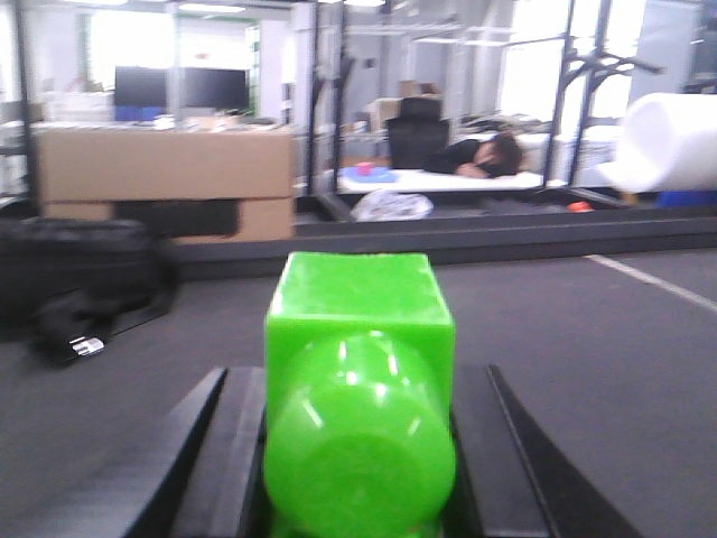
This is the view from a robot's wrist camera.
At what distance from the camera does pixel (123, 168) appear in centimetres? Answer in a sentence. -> From the viewpoint of this photo, pixel (123, 168) is 96.3 centimetres away.
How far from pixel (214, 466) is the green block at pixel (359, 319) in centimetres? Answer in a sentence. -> A straight line from the green block at pixel (359, 319) to pixel (214, 466) would be 3.2 centimetres long.
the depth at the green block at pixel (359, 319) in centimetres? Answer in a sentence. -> The depth of the green block at pixel (359, 319) is 9.2 centimetres.
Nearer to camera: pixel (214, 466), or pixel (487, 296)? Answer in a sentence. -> Of pixel (214, 466) and pixel (487, 296), nearest the camera position is pixel (214, 466).
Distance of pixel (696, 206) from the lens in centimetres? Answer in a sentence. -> From the viewpoint of this photo, pixel (696, 206) is 163.5 centimetres away.
